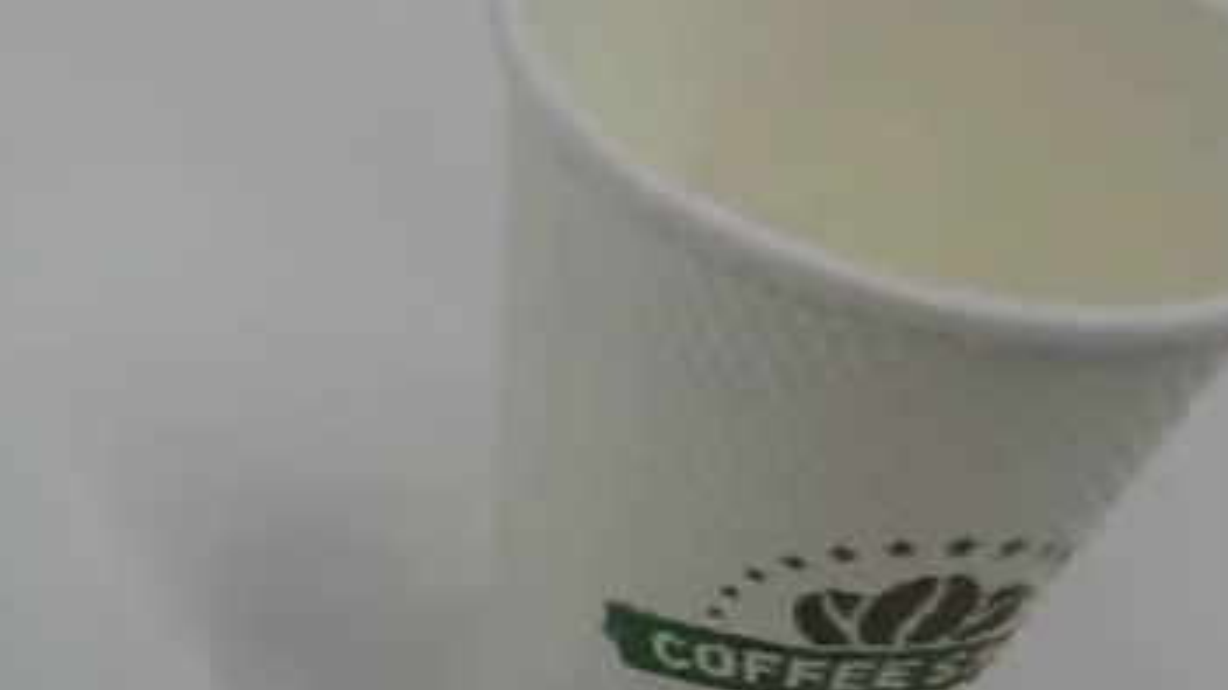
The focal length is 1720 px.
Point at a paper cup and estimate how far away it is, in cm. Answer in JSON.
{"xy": [911, 190], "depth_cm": 22.8}
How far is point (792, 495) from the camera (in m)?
0.169
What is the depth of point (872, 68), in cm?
22.2
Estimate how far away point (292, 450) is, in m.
0.300
